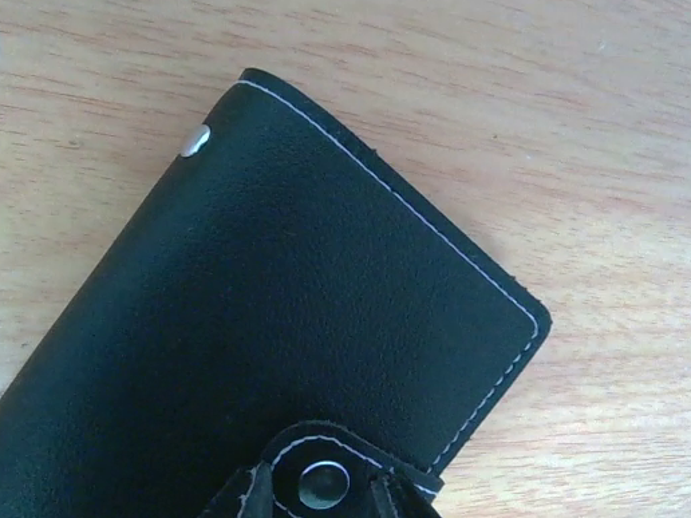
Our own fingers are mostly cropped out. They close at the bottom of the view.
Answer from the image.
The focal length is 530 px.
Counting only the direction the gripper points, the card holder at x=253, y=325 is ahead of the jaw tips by 0.8 centimetres.
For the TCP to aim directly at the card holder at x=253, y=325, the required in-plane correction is 1.1 centimetres to the left and 3.0 centimetres up.
